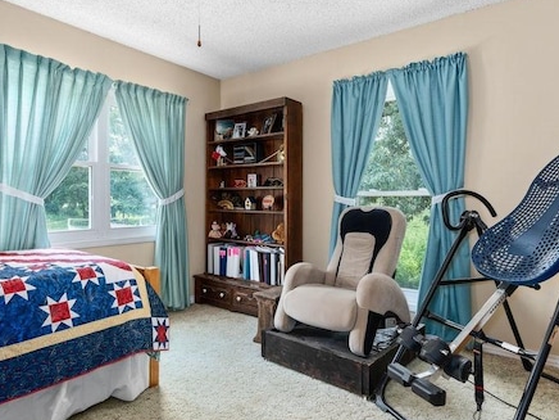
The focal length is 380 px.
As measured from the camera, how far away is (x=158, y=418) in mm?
1915

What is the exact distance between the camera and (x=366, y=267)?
2804mm

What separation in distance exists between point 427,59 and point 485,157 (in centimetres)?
91

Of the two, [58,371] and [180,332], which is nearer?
[58,371]

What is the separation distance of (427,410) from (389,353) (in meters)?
0.39

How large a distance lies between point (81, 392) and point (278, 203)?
2.50 metres

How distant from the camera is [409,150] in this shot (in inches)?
132

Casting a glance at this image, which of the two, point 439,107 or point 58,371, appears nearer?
point 58,371

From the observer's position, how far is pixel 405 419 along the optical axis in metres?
1.99

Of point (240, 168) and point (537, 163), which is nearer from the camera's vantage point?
point (537, 163)

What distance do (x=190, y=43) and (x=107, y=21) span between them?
0.73m

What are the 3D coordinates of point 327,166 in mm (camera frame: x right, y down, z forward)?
(449, -423, 3723)

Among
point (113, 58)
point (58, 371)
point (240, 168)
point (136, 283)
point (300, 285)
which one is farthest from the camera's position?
point (240, 168)

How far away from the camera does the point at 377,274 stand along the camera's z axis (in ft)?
7.94

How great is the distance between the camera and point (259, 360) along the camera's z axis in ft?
8.72

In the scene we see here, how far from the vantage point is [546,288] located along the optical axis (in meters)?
2.78

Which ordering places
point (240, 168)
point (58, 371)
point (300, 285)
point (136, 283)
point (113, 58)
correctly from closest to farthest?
point (58, 371) < point (136, 283) < point (300, 285) < point (113, 58) < point (240, 168)

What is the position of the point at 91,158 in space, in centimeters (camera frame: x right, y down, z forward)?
(-168, -46, 323)

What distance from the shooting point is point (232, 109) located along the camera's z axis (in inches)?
156

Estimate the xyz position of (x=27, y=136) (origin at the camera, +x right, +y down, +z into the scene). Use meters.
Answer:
(-1.86, -0.54, 2.63)

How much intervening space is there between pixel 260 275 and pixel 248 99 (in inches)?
77.6

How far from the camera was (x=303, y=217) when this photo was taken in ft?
12.7

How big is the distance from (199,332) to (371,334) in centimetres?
153
